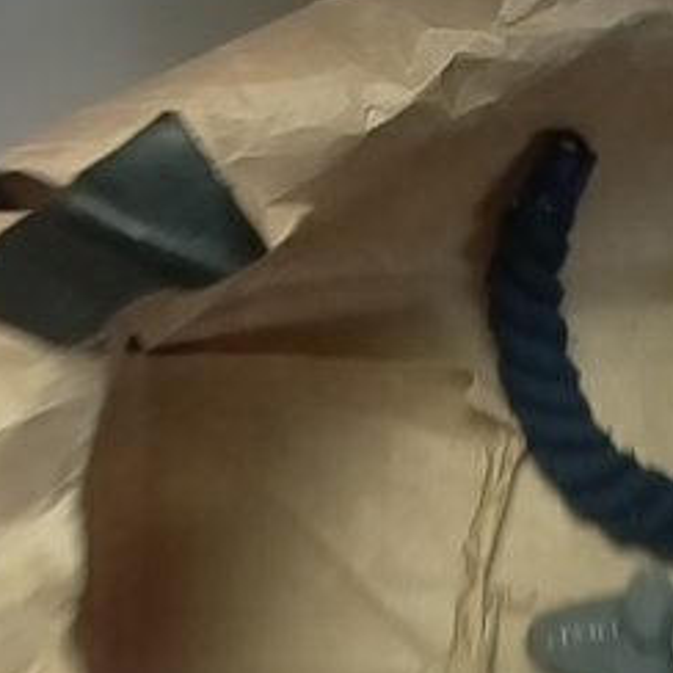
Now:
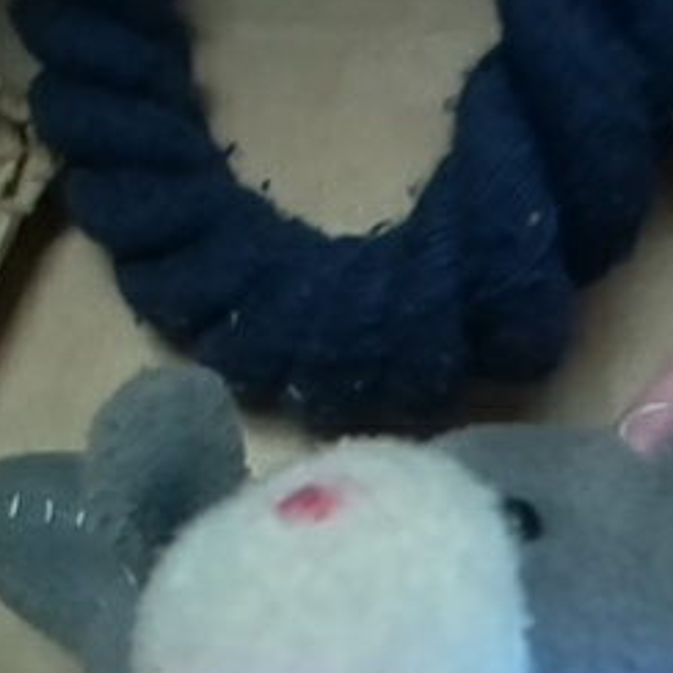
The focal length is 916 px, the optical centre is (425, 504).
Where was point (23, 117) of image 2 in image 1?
[512, 423]
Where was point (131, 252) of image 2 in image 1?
[578, 487]
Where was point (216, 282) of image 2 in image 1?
[621, 498]
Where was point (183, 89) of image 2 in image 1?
[584, 405]
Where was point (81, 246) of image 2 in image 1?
[533, 474]
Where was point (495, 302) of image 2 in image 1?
out of view
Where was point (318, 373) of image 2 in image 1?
out of view
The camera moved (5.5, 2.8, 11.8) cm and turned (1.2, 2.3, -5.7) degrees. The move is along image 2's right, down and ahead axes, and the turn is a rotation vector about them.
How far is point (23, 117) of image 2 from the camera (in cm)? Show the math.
In image 1: (512, 423)
Lens distortion: too large to triangulate
Depth: about 9.2 cm
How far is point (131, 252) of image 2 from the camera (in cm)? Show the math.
In image 1: (578, 487)
Lens distortion: small
Corrected for the turn = (578, 487) rotated by (-1.2, -2.3, 5.7) degrees = (540, 520)
Disparity in x = 540 - 131 = 409 px
Pixels from centre = 540 - 425 = 115 px
Depth = (focal length * move right - pixels from centre * move ahead) / disparity = (916 * 5.5 - 115 * 11.8) / 409 = (5038 - 1357) / 409 = 3681 / 409 = 9.0 cm
